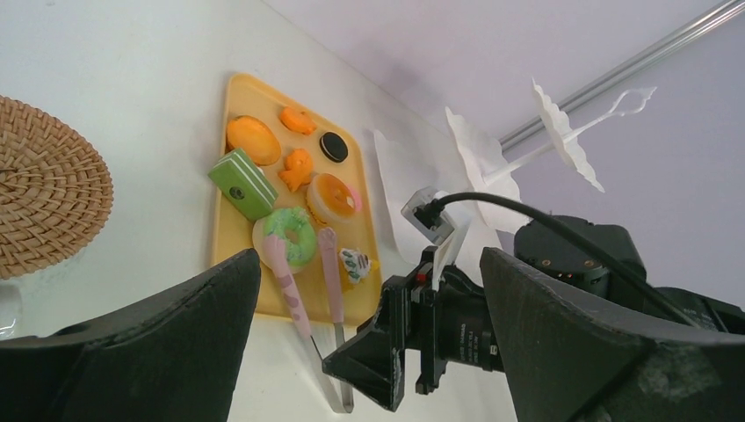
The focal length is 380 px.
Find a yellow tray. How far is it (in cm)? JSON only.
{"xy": [255, 100], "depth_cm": 47.8}
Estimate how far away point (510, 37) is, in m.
0.74
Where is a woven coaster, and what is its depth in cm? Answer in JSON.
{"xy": [55, 178], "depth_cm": 19.1}
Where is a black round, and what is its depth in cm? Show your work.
Position in the image: (335, 149)
Edges: (322, 135), (346, 159)
Size in the image = sqrt((346 - 322)**2 + (159 - 135)**2) = 34 px
Actual size ~ 4.8 cm
Distance from the camera = focal length * actual size / size in the image = 380 * 4.8 / 34 = 53.6 cm
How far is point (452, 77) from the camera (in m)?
0.81
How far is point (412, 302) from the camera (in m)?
0.28
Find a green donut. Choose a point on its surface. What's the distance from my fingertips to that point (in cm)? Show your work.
Where the fingertips would meet: pixel (370, 257), depth ~ 14.9 cm
Green donut: pixel (285, 220), depth ~ 38.1 cm
Ahead = object depth - fingertip depth = 38.1 - 14.9 = 23.2 cm
Right of the fingertips ~ -8.8 cm
Down from the fingertips ~ -1.0 cm
Total distance = sqrt(ahead**2 + right**2 + down**2) = sqrt(23.2**2 + (-8.8)**2 + (-1.0)**2) = 24.8 cm
